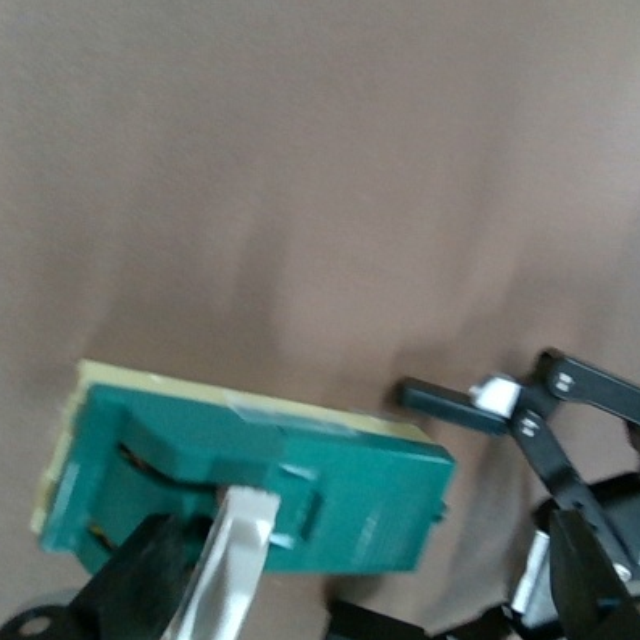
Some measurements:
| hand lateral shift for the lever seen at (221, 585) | 30 mm left |
